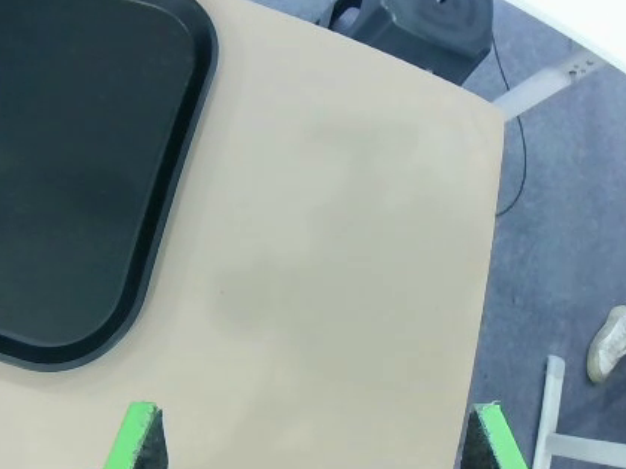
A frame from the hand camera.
What's the 3D distance point [462, 292] to point [213, 225]? Round it.
Approx. 19cm.

how far away is point [462, 292] from the camera in this shot
Round it.
Approx. 39cm.

Less than 52cm between the lens and point [9, 158]? Yes or no?
Yes.

Looking at this photo, is point [517, 252] farther from the camera than point [213, 225]? Yes or no?
Yes.

In this picture, how far from the camera is point [122, 170]? Round it.
Approx. 32cm.

